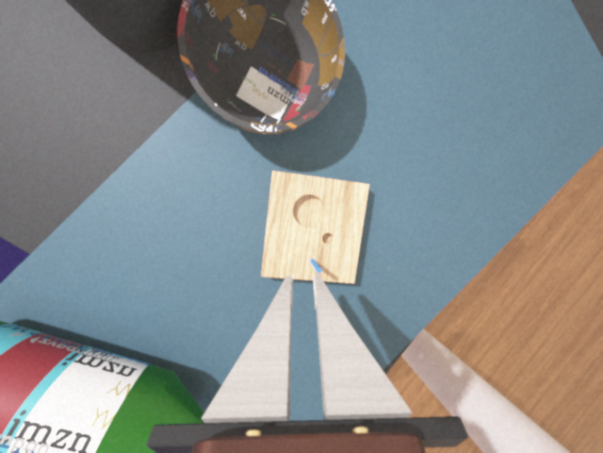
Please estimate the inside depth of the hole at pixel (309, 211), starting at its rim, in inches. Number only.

0.3

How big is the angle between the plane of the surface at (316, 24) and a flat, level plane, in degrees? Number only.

65

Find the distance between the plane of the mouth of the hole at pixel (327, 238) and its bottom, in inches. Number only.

0.3

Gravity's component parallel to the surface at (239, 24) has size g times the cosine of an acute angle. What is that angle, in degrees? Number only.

47

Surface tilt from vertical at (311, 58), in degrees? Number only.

45

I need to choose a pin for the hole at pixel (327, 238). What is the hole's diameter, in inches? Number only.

0.4

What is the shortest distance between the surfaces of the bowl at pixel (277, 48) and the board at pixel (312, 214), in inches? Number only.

1.1

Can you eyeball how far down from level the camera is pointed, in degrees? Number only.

79

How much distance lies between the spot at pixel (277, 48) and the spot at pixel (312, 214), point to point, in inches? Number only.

5.2

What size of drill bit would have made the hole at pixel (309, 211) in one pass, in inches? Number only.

1.1

